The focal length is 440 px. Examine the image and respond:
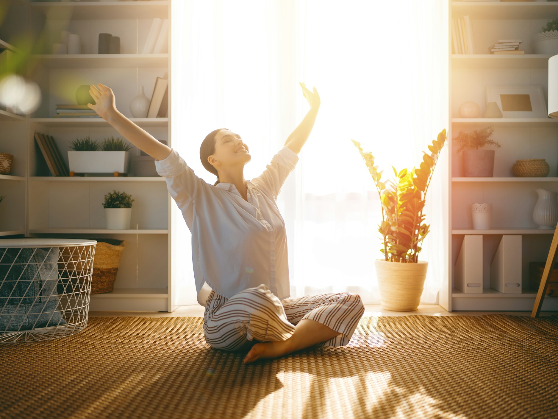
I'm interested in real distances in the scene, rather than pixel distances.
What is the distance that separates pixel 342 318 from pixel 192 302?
4.48 feet

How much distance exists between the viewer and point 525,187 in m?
2.95

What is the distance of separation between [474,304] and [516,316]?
0.79 ft

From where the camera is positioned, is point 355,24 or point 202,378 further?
point 355,24

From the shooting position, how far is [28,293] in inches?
84.6

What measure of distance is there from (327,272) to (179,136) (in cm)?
131

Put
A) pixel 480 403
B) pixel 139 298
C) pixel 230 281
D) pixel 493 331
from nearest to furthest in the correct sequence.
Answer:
pixel 480 403, pixel 230 281, pixel 493 331, pixel 139 298

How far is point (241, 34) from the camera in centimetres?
287

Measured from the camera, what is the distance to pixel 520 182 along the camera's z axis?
2.95 m

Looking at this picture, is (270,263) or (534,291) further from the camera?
(534,291)

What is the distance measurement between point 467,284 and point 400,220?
1.87 ft

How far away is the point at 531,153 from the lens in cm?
293

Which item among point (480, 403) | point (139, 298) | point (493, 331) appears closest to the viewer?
point (480, 403)

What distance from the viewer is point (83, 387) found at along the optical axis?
4.61ft

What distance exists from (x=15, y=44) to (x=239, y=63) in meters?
1.35

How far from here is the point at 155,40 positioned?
2.72 metres

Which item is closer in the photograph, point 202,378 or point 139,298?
point 202,378

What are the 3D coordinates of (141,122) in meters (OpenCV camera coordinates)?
(-0.87, -0.55, 2.78)

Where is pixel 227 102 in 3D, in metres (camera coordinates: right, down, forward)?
(-0.34, -0.69, 2.86)

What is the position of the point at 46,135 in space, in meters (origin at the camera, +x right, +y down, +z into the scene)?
(-1.46, -0.46, 2.76)

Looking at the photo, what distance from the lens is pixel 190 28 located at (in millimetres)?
2843

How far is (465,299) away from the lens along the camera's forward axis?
2631 millimetres

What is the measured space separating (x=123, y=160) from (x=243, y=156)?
118cm
